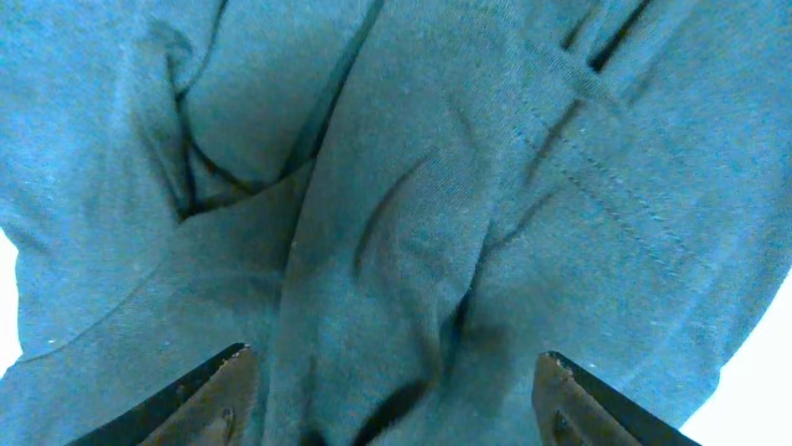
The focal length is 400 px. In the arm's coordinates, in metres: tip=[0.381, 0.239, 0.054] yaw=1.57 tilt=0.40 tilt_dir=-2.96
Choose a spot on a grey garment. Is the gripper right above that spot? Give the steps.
Grey garment: at (542, 209)
Spot straight below the gripper: (400, 332)
Gap right in the picture: about 0.042 m
Gap up in the picture: about 0.037 m
Picture right, in the arm's axes = (cos(yaw), sin(yaw)) = (cos(1.57), sin(1.57)) = (0.001, 1.000)
Picture up, in the arm's axes = (-sin(yaw), cos(yaw)) = (-1.000, 0.001)
Move = gap right * picture right + gap up * picture up = 0.042 * (0.001, 1.000) + 0.037 * (-1.000, 0.001) = (-0.037, 0.042) m
New position = tip + move = (0.381, 0.239) + (-0.037, 0.042) = (0.344, 0.281) m
Length of the move = sqrt((-0.037)^2 + 0.042^2) = 0.056 m
Lined up (within 0.02 m)? 0.056 >= 0.02, so no
